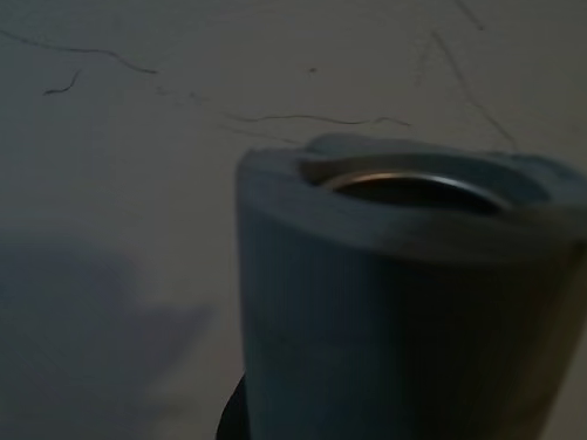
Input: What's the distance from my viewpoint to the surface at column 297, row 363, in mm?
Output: 75 millimetres from the camera.
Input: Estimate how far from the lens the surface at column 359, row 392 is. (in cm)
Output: Depth: 7.7 centimetres.
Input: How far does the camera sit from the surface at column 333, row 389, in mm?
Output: Close to 73 millimetres.
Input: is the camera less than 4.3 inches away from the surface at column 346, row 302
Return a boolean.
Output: true
